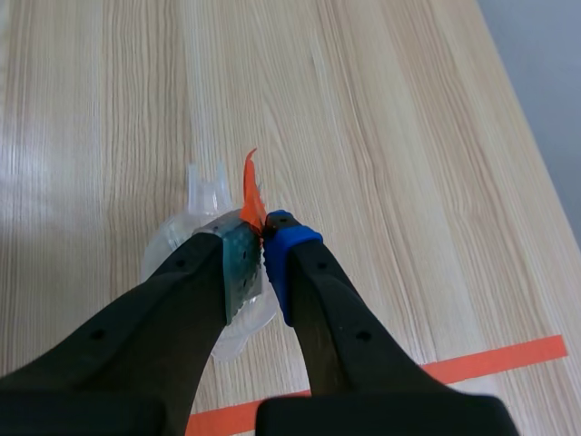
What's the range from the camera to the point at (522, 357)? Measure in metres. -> 0.340 m
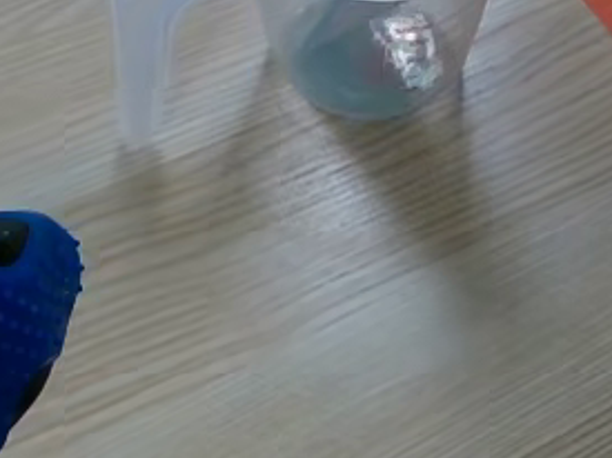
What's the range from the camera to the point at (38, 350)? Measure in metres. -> 0.104 m
